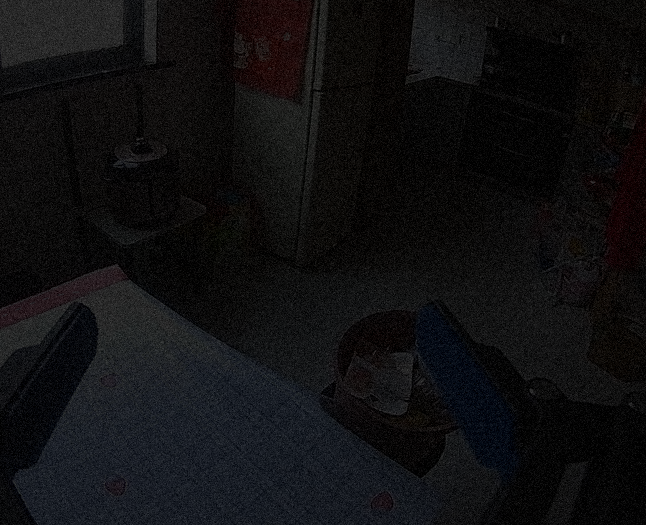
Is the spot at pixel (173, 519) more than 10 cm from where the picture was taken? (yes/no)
Yes.
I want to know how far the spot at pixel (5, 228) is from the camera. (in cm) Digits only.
110.8
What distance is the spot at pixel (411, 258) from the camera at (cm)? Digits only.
215.5
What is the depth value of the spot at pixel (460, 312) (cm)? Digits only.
183.4
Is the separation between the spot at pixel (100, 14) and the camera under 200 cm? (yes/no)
Yes.
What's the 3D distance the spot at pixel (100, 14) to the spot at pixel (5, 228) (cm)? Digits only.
94.8
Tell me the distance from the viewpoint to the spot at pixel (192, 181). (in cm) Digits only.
186.4
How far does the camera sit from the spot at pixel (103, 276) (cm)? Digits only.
63.2
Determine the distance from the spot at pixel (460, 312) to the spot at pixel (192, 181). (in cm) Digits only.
145.0
